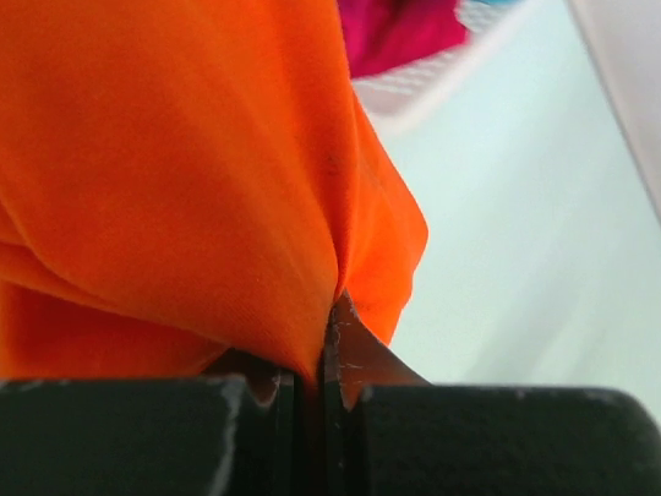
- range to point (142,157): 9.4cm
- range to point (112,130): 9.4cm
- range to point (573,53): 53.0cm
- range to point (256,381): 7.6cm
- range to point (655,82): 55.0cm
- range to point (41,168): 9.2cm
